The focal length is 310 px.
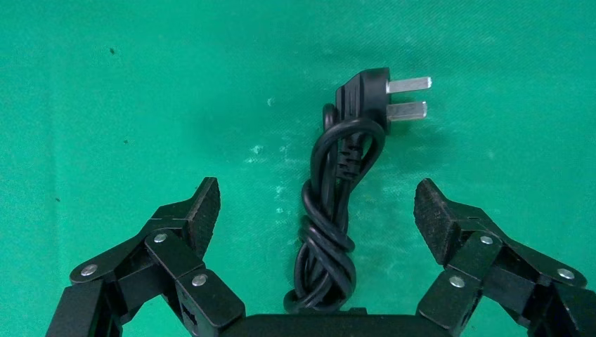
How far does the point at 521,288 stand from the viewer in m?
0.098

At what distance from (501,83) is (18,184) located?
1.192 feet

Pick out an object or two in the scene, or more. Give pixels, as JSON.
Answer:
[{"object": "power cord", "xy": [337, 203]}]

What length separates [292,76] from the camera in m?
0.210

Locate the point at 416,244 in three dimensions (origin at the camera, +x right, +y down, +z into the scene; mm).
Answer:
(87, 53, 225)

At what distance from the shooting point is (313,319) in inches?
2.81

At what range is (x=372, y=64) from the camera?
20.5 cm

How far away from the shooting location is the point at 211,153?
22.3cm

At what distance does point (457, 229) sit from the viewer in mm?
115

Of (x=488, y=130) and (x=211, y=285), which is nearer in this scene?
(x=211, y=285)

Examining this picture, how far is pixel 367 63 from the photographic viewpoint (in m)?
0.205

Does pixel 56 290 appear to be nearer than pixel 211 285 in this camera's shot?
No

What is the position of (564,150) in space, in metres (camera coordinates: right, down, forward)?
(0.182, -0.015, 0.207)

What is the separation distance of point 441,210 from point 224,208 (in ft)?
0.507

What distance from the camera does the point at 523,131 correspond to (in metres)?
0.206

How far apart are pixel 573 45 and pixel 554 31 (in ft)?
0.051

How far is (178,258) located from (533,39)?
24.3 cm

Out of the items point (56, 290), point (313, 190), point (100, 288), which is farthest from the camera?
point (56, 290)
